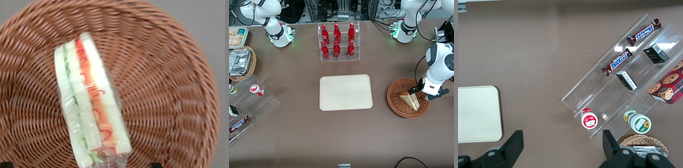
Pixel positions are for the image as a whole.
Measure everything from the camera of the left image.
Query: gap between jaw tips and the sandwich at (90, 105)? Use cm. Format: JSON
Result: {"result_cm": 6.3}
